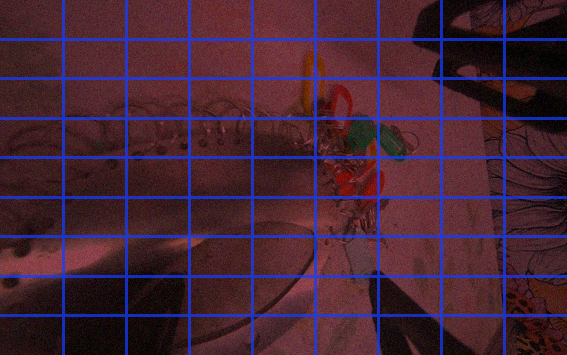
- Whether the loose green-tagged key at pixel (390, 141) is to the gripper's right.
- Yes.
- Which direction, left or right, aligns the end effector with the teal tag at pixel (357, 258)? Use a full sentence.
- To bring the tool in line with the teal tag at pixel (357, 258), nudge it right.
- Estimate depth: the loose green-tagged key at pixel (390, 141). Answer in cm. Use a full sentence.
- The depth of the loose green-tagged key at pixel (390, 141) is 20.8 centimetres.
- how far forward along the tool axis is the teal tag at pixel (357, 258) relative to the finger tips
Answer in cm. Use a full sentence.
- In the pointing direction, the distance still to close between the jaws and the teal tag at pixel (357, 258) is 5.7 centimetres.
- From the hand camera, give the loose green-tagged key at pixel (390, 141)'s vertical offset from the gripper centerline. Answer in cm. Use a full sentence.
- In the gripper frame, the vertical correction needed to align with the loose green-tagged key at pixel (390, 141) is 2.0 centimetres up.
